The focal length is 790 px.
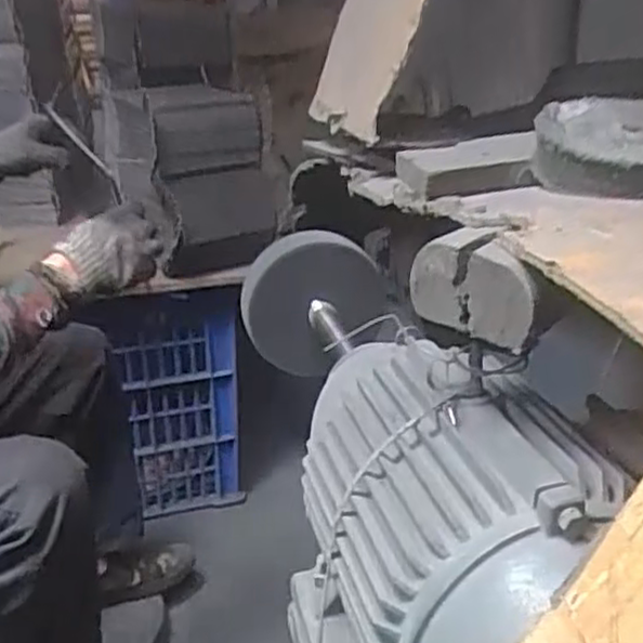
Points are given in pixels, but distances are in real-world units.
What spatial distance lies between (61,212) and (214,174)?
14.50 inches

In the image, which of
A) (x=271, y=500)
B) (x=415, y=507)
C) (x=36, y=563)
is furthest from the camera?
(x=271, y=500)

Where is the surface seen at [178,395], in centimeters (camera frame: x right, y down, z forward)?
(-27.3, 14.1, 150.4)

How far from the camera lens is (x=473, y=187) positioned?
0.602m

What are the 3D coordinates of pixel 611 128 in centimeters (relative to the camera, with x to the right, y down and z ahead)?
(21.8, -14.5, 59.4)

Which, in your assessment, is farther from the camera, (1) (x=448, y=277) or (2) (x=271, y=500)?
(2) (x=271, y=500)

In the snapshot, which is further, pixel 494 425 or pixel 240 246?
pixel 240 246

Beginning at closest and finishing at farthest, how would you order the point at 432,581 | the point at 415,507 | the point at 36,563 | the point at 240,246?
the point at 432,581 < the point at 415,507 < the point at 36,563 < the point at 240,246

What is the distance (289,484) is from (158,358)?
0.354 metres

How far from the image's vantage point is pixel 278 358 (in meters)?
0.981

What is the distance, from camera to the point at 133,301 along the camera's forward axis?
140.7 centimetres

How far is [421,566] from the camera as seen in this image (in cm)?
45.2

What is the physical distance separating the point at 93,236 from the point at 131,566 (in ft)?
2.154

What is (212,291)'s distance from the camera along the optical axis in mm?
1397

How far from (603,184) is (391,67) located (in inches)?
12.20

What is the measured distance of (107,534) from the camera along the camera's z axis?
124.4cm

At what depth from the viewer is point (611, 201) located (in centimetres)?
52.7

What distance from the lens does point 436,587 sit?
0.440 meters

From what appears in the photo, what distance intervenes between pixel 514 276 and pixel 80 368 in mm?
820

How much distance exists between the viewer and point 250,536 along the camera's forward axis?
1526 mm

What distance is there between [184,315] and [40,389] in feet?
1.141

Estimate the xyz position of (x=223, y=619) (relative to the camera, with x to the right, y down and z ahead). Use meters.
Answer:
(-0.161, 0.489, 1.306)

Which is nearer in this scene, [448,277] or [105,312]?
[448,277]
